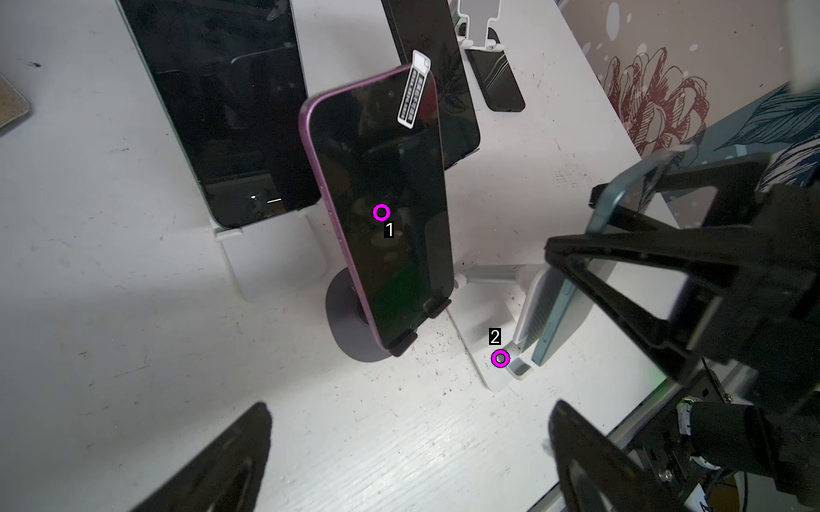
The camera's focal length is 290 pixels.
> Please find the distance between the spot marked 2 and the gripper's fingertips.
Approximately 0.171 meters
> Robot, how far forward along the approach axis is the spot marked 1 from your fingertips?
Approximately 0.077 meters
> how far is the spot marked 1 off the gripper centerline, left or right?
Left 0.012 meters
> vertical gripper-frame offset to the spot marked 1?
Up 0.038 meters
